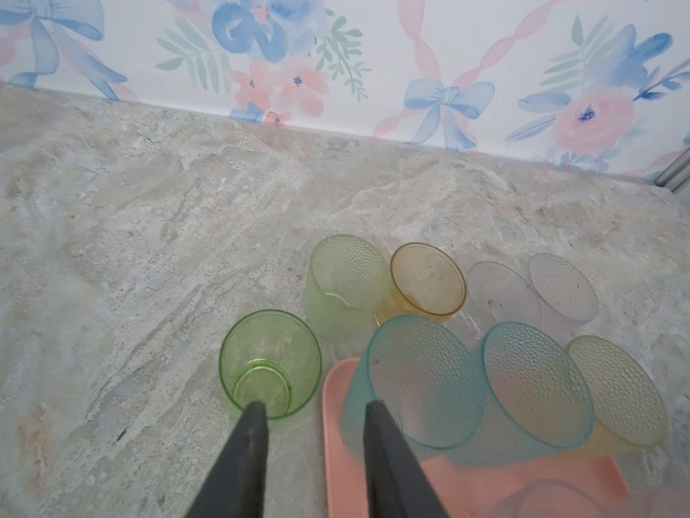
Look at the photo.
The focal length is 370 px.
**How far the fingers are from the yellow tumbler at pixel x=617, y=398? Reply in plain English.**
Distance from the fingertips to the yellow tumbler at pixel x=617, y=398: 30.8 centimeters.

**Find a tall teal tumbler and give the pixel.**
x=424, y=381

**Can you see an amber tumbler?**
yes

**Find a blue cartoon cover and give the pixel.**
I don't see the blue cartoon cover anywhere in the frame.

